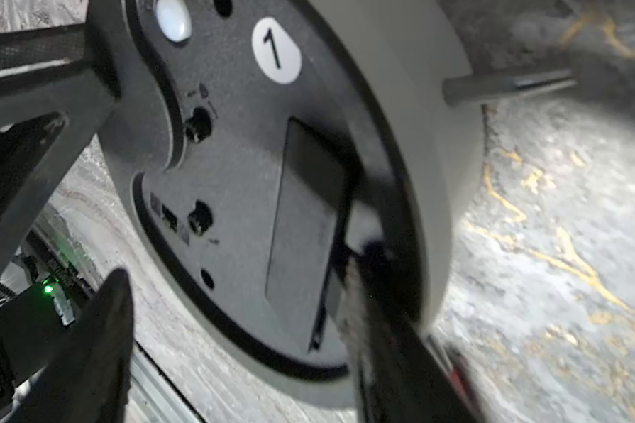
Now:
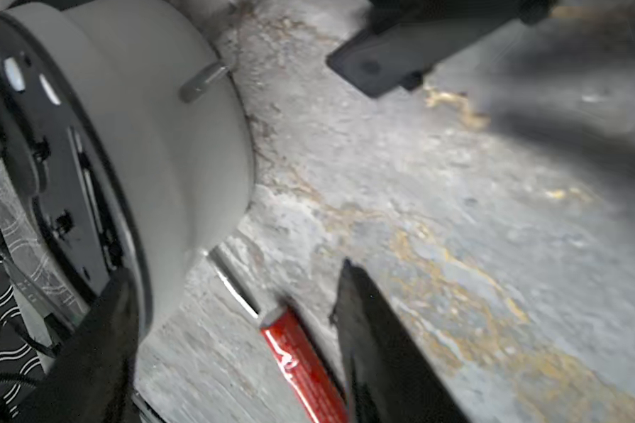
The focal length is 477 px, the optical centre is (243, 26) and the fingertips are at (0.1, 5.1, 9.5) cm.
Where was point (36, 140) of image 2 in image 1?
[182, 107]
